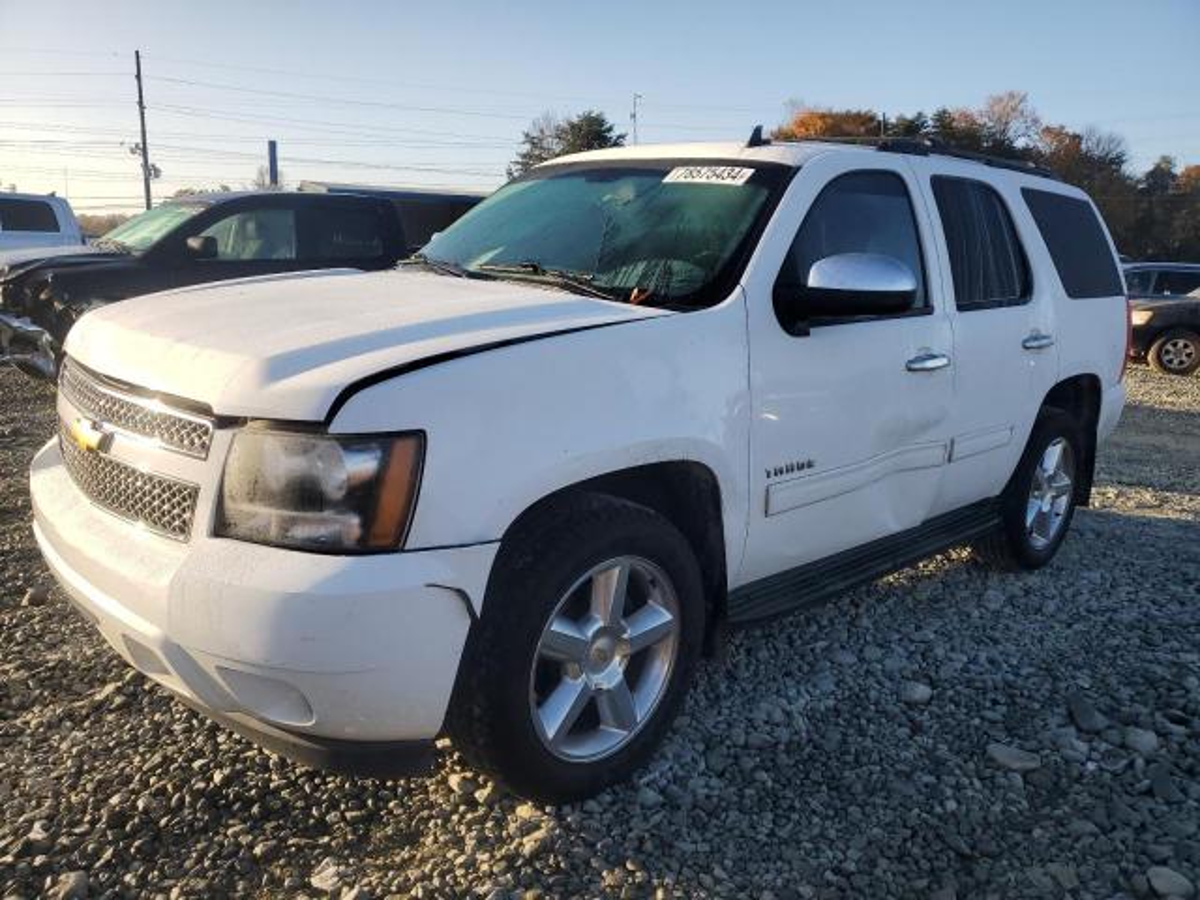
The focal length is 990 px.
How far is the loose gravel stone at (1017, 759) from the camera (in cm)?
313.6
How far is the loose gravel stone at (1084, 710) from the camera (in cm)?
341.8
